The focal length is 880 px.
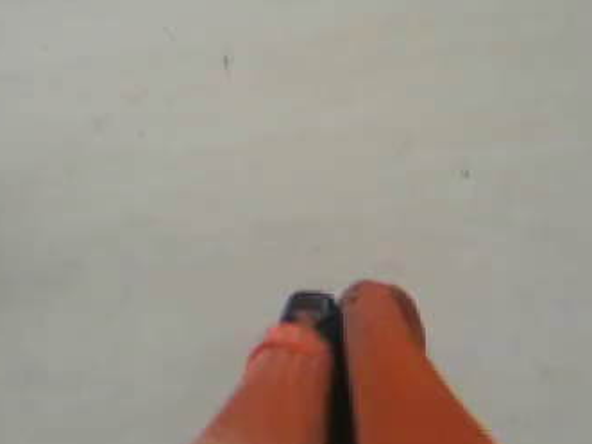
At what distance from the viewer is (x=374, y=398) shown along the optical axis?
0.09m

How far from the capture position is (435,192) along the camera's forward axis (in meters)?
0.40

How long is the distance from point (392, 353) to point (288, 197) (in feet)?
1.06

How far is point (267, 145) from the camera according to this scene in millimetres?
452

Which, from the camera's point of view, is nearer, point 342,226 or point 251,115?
point 342,226

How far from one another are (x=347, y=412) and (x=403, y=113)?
36.5 cm

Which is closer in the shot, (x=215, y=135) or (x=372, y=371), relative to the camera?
(x=372, y=371)

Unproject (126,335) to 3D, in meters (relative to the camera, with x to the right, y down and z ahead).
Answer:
(-0.069, 0.046, 0.374)

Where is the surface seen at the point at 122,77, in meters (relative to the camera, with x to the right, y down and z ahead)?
(-0.104, -0.087, 0.530)

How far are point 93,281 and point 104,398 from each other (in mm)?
66

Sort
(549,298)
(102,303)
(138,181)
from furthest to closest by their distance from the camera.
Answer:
(138,181), (102,303), (549,298)

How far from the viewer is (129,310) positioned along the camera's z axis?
38.4 cm

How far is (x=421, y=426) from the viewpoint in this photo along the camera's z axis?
8.4 centimetres

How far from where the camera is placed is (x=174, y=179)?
0.45 meters

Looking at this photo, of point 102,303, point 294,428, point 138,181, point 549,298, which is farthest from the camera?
point 138,181

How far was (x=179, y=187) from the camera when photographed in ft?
1.44

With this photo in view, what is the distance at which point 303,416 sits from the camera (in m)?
0.09

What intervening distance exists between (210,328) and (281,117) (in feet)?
0.47

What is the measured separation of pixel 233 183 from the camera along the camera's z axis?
0.43m

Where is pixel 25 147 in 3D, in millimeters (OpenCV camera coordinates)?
(-147, -41, 490)

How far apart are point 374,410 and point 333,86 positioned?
15.94 inches

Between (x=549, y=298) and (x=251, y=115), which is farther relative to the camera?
(x=251, y=115)

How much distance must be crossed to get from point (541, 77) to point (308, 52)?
0.14 meters
